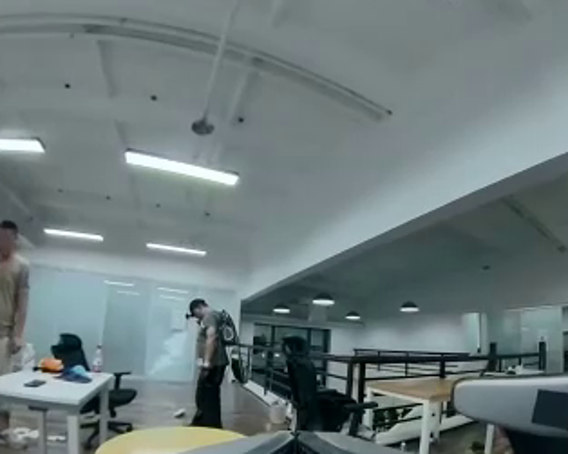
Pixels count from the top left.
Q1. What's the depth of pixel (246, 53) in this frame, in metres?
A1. Around 2.273 m

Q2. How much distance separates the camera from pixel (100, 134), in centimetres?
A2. Around 360.7 cm

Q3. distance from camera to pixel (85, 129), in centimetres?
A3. Around 347.9 cm

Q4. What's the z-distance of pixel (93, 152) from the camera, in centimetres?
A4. Around 397.2 cm

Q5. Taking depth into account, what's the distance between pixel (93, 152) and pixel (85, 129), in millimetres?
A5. Around 581 mm

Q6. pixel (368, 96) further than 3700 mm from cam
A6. No

